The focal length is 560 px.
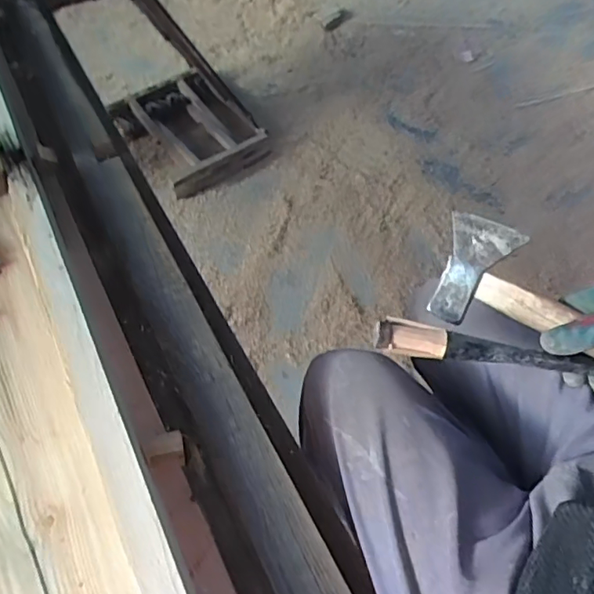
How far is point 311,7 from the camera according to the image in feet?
6.833

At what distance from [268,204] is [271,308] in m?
0.326

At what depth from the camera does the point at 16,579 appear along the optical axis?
1.543ft

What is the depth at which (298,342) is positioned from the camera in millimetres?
1204

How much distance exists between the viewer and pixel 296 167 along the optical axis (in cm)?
154.8

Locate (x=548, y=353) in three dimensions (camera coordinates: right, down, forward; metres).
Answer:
(0.236, 0.053, 0.526)

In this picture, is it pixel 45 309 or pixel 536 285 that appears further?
pixel 536 285

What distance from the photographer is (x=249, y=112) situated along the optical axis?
154.9cm

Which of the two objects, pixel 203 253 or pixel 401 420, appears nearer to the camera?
pixel 401 420

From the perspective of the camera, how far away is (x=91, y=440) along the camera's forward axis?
0.474m

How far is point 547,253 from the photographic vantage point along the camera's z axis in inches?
52.54

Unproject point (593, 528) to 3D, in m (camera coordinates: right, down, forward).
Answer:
(0.164, 0.128, 0.310)

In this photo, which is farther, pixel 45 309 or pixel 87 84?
pixel 87 84

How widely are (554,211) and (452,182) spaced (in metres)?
0.263

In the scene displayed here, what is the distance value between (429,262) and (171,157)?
0.743 metres

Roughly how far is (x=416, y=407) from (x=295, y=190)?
1066 mm

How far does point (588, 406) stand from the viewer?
514mm

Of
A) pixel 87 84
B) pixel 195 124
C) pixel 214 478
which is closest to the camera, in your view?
pixel 214 478

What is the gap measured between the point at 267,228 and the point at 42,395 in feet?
2.997

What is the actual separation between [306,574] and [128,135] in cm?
136.9

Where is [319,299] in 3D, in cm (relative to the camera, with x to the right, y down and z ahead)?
(5.1, 0.6, 127.9)

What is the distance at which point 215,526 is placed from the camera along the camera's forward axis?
1.603ft

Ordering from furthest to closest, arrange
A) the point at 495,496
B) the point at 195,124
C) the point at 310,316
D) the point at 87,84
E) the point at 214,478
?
the point at 195,124, the point at 310,316, the point at 87,84, the point at 214,478, the point at 495,496
